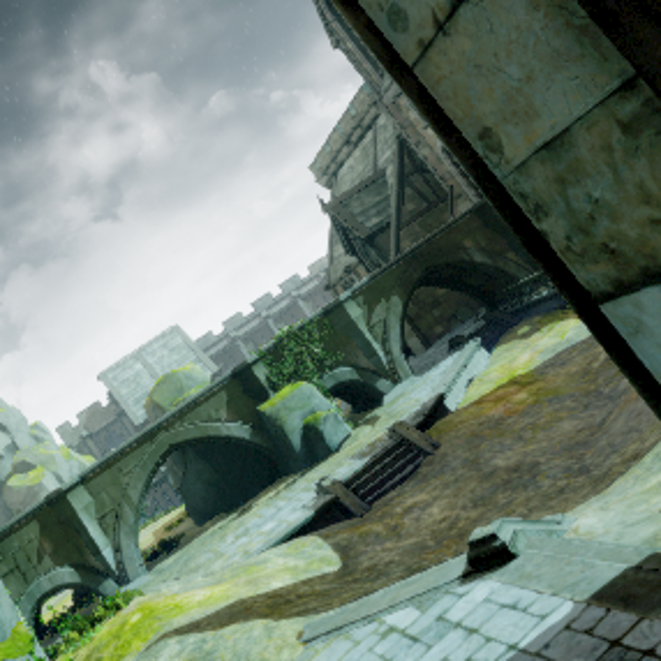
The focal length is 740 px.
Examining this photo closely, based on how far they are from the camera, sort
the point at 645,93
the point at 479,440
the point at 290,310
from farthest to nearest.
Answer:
1. the point at 290,310
2. the point at 479,440
3. the point at 645,93

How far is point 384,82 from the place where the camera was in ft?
134

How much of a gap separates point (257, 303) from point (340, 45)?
115 ft

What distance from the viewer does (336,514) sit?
22461 mm

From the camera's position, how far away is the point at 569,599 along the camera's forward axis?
9.34 meters

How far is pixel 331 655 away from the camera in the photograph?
11.9 meters

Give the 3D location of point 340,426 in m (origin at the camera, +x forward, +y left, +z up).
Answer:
(30.55, -0.23, -3.79)

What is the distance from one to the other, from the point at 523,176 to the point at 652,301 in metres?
0.61

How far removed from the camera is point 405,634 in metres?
11.0

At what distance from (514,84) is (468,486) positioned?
17.3 meters

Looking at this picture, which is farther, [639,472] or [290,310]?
[290,310]

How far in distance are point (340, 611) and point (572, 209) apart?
38.0 ft

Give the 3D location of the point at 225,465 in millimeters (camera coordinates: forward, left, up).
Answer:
(32292, 4696, -5840)

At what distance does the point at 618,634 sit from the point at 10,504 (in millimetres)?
55617

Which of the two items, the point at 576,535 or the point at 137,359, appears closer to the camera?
the point at 576,535

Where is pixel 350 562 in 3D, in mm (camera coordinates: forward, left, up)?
(18404, -333, -5488)

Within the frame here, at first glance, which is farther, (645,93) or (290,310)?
(290,310)

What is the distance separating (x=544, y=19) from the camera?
2.36 m

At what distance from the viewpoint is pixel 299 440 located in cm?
3052

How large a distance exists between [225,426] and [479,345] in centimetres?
1168

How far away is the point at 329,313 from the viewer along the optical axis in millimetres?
33964

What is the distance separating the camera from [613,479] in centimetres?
1451

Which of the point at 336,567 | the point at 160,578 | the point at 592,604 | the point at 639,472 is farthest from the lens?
the point at 160,578
